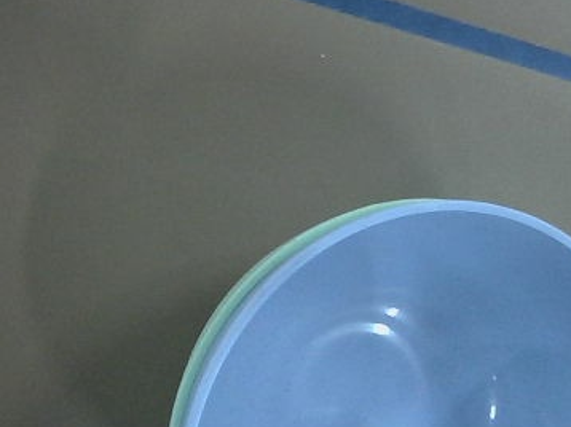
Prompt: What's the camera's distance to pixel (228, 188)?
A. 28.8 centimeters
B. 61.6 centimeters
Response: A

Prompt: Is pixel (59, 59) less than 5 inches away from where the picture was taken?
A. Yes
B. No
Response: B

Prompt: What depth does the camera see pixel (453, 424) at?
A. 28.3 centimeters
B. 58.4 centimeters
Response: A

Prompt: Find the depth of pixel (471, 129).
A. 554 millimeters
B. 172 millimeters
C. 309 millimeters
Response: C

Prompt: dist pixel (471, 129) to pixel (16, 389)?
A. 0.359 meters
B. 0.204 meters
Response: B

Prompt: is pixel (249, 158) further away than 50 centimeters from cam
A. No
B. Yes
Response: A

